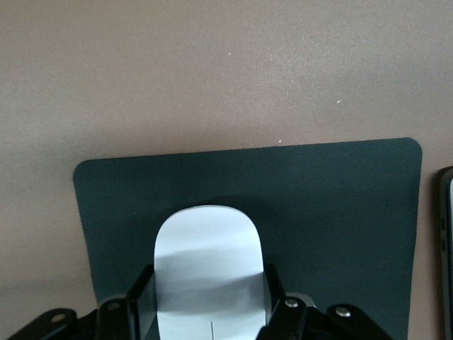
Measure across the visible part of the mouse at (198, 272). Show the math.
Real size ≈ 6.0 cm
Edges: (154, 272), (264, 272)
Apparent size = 264 - 154 = 110 px
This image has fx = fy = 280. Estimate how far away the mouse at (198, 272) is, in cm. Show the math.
Distance = focal length · real size / apparent size = 280 · 6.0 / 110 = 15.3 cm
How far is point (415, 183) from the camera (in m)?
0.171
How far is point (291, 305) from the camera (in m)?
0.111
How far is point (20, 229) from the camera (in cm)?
16.7
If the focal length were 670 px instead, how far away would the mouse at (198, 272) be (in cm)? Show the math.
Distance = focal length · real size / apparent size = 670 · 6.0 / 110 = 36.5 cm
